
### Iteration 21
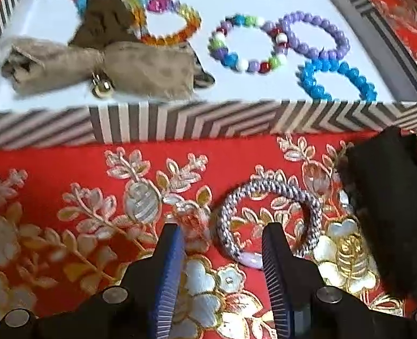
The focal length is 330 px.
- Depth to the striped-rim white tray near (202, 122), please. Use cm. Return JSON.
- {"answer_cm": 18.0}
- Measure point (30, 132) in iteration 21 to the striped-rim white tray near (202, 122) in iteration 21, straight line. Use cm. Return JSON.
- {"answer_cm": 9.6}

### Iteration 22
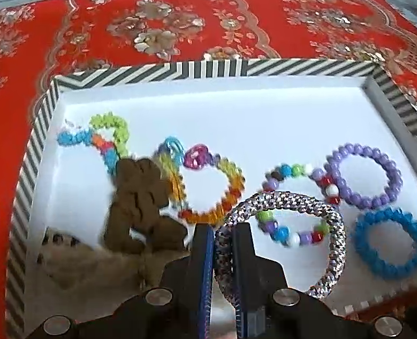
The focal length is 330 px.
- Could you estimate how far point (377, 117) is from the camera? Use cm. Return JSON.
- {"answer_cm": 30.5}

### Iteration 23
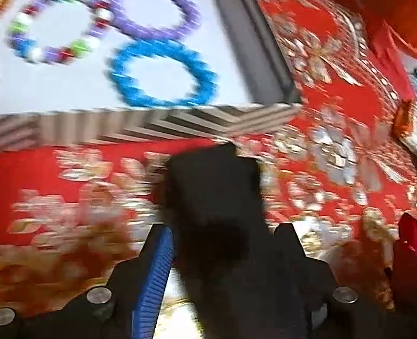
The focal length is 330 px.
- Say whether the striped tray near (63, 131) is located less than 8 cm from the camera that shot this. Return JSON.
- {"answer": false}
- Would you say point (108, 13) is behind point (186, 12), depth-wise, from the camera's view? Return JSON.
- {"answer": false}
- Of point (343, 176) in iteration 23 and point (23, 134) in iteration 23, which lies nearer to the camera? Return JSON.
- {"answer": "point (23, 134) in iteration 23"}

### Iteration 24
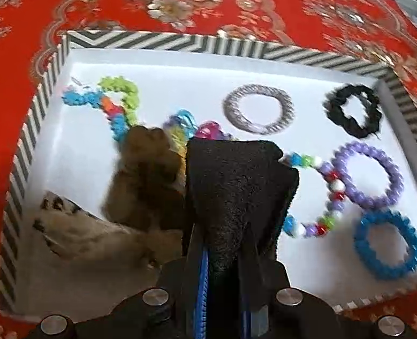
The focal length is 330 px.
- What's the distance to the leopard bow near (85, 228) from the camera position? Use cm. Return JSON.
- {"answer_cm": 16.4}
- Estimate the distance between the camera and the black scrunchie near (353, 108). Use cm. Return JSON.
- {"answer_cm": 30.5}
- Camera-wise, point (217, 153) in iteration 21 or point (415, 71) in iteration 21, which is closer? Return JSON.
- {"answer": "point (217, 153) in iteration 21"}
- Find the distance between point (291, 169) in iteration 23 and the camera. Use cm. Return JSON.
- {"answer_cm": 21.2}
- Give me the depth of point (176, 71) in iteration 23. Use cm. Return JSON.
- {"answer_cm": 20.5}
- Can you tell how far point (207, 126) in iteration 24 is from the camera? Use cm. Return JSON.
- {"answer_cm": 25.4}
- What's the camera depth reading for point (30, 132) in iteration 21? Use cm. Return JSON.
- {"answer_cm": 16.1}
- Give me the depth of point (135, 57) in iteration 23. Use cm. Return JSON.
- {"answer_cm": 19.6}
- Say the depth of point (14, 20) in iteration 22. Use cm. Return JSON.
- {"answer_cm": 42.1}
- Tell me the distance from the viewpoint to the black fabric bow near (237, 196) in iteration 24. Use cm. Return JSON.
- {"answer_cm": 11.6}
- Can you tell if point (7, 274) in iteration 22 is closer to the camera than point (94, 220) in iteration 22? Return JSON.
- {"answer": true}
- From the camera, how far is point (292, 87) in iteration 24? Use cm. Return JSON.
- {"answer_cm": 30.4}
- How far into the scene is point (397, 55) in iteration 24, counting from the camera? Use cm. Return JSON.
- {"answer_cm": 39.8}
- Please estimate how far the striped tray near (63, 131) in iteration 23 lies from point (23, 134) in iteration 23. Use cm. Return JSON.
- {"answer_cm": 1.9}
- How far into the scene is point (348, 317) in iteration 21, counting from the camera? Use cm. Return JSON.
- {"answer_cm": 6.8}
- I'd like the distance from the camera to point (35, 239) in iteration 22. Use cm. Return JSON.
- {"answer_cm": 20.3}
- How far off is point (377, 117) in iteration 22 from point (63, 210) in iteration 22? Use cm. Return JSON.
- {"answer_cm": 30.5}
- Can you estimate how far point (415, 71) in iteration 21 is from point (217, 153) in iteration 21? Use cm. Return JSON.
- {"answer_cm": 18.7}
